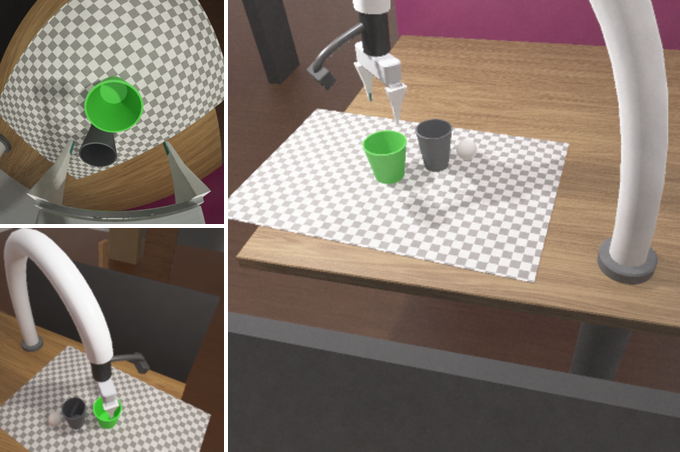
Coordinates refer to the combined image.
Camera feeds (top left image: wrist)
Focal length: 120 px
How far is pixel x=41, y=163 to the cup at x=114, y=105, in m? About 0.375 m, straight-line.
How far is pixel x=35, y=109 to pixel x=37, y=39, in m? About 0.169 m, straight-line.
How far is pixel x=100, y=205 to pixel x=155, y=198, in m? About 0.336 m, straight-line.
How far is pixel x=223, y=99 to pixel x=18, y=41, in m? About 0.539 m, straight-line.
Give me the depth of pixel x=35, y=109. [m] Estimated at 0.264 m.
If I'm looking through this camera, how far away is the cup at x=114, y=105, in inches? It's about 9.7 in away.
